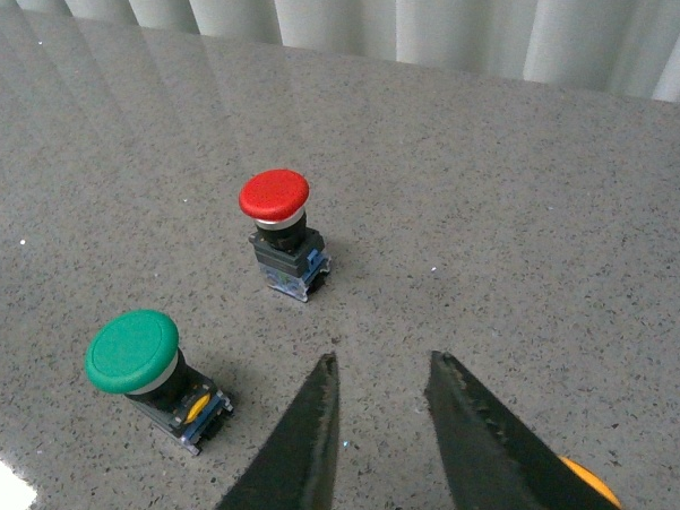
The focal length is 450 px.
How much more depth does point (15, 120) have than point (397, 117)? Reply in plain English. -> The depth of point (15, 120) exceeds that of point (397, 117) by 9.5cm.
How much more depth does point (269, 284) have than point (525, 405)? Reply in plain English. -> The depth of point (269, 284) exceeds that of point (525, 405) by 6.6cm.
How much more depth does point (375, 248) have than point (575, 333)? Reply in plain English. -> The depth of point (375, 248) exceeds that of point (575, 333) by 6.1cm.
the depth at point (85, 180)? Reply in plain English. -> In this image, the depth of point (85, 180) is roughly 40.6cm.
